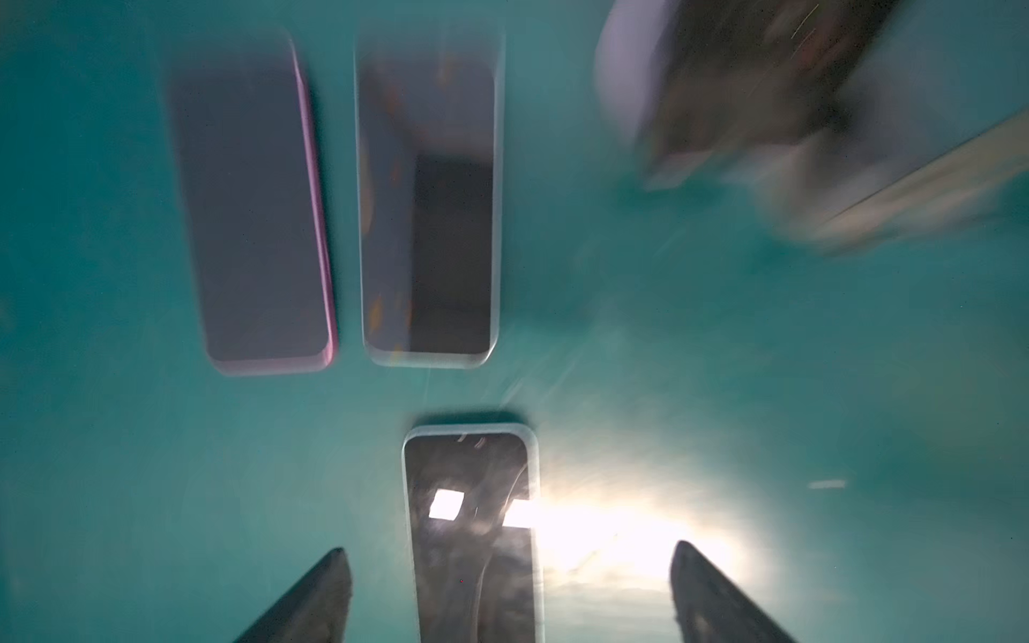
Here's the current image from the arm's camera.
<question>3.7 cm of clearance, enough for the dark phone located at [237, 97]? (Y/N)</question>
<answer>N.</answer>
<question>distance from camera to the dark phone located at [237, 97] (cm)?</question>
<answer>Approx. 18.8 cm.</answer>
